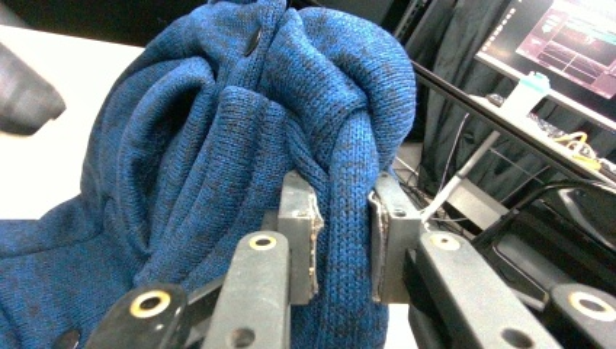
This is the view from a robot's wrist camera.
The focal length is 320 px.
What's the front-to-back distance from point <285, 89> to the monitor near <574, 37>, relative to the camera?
106.8 cm more distance.

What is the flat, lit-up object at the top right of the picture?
a monitor screen

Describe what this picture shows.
A robot gripper is pinching a piece of blue knitted clothing over a white surface, with a lit screen, cables and dark equipment in the background.

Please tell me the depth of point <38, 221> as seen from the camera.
19.3 cm from the camera.

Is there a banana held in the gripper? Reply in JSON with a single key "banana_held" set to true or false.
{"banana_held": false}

